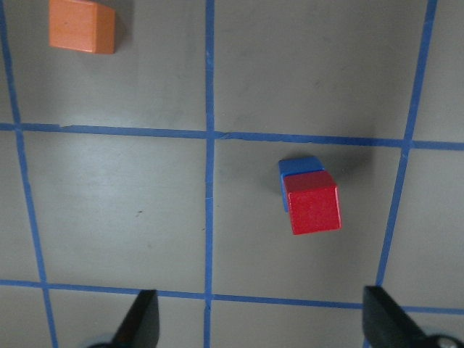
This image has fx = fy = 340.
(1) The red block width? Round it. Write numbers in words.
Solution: Five centimetres
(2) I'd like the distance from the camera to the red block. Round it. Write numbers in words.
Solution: Thirty-three centimetres
